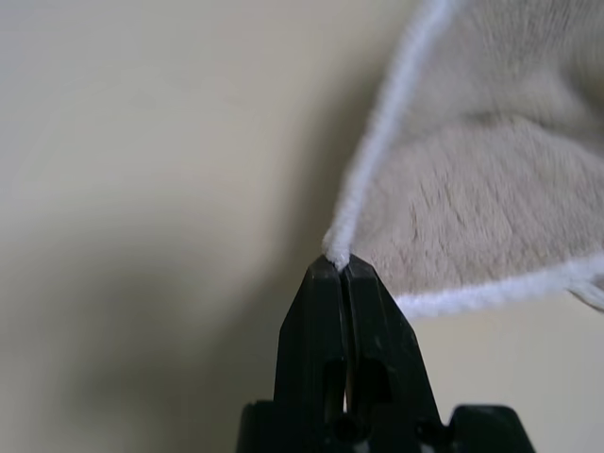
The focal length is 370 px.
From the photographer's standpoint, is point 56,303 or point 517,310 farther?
point 517,310

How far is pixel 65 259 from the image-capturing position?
0.157 metres

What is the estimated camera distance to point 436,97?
218mm

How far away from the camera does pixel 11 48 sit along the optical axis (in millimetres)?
202

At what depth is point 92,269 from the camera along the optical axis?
0.516ft

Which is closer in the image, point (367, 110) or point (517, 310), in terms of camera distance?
point (517, 310)

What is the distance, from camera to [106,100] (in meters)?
0.201

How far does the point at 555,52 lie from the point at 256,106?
0.191 meters

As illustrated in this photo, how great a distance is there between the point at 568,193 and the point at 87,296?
25.3 cm

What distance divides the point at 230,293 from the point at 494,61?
0.693 feet

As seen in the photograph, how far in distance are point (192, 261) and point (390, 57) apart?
21.9 centimetres

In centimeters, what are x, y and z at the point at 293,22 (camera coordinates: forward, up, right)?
(27.5, 15.5, -0.7)

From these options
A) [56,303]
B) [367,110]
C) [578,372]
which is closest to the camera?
[56,303]

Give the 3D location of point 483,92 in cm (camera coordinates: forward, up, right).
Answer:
(22.5, 8.4, 11.1)

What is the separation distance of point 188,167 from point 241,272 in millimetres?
64

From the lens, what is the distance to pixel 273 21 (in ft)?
0.884

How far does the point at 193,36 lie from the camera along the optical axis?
24.2 cm

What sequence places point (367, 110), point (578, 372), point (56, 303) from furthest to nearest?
point (367, 110) > point (578, 372) > point (56, 303)

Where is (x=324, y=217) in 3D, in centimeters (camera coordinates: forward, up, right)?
(19.6, 0.6, 1.1)

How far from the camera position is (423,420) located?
0.232ft

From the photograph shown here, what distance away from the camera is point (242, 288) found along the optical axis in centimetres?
16.8

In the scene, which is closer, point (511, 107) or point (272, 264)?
point (272, 264)

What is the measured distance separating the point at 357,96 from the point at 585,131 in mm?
141
